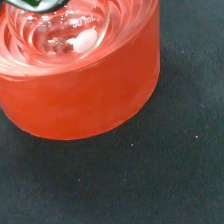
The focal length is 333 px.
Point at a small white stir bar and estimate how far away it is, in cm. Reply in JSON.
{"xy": [83, 43], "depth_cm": 15.0}
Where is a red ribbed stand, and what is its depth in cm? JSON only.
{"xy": [78, 93], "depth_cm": 13.5}
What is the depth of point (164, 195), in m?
0.14
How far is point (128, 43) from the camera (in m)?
0.13
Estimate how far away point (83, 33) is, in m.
0.15
